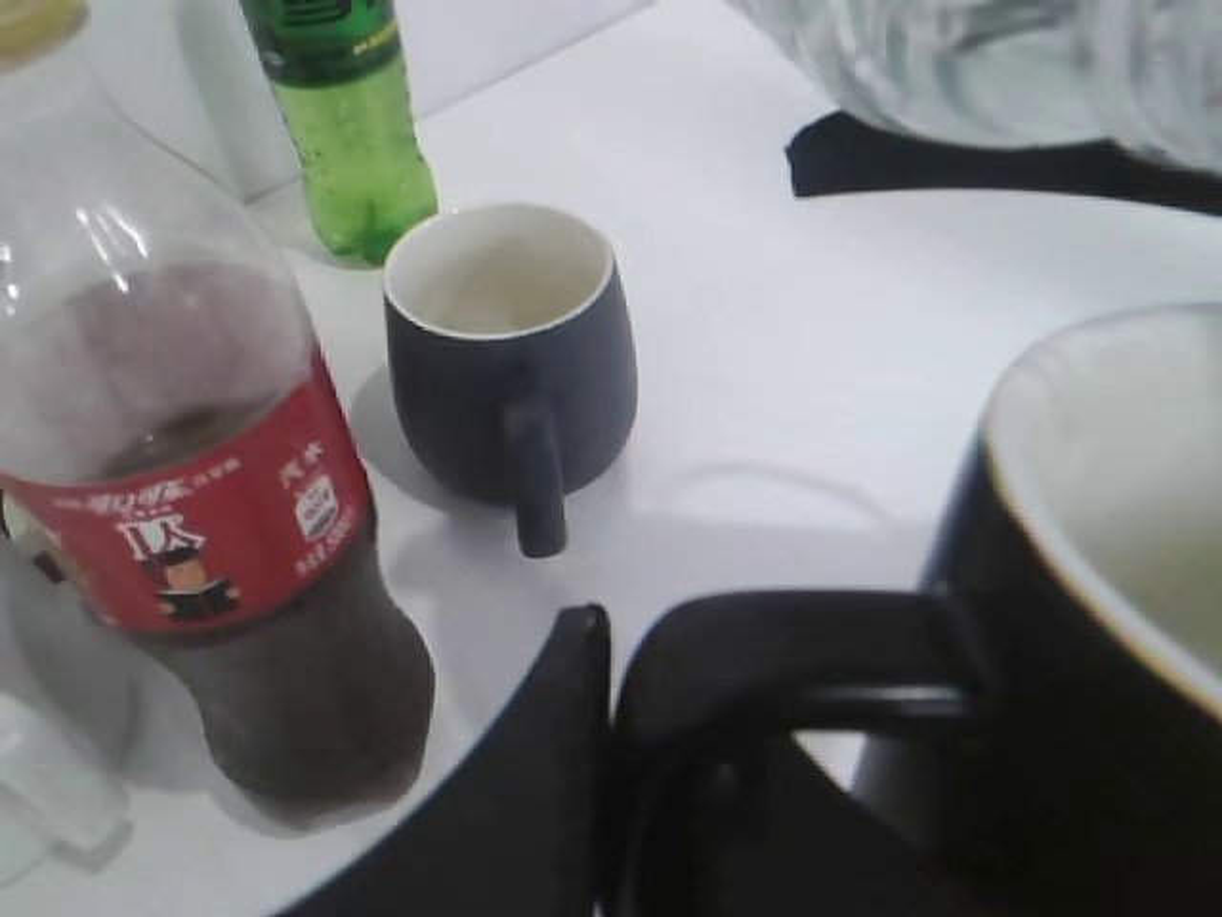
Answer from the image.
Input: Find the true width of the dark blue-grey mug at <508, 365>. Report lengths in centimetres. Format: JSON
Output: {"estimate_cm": 8.5}
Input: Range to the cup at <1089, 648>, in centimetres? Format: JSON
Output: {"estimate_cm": 6.6}
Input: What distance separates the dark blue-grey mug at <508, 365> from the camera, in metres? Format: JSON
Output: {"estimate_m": 0.290}
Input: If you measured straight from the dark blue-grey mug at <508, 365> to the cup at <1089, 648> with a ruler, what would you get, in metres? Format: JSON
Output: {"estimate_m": 0.236}
